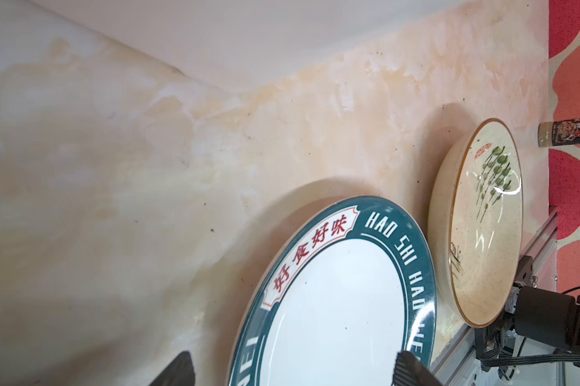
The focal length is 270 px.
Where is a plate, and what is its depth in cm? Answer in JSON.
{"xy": [476, 207], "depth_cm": 28.3}
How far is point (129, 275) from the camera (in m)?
0.11
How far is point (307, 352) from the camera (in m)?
0.16
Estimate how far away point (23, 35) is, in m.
0.09
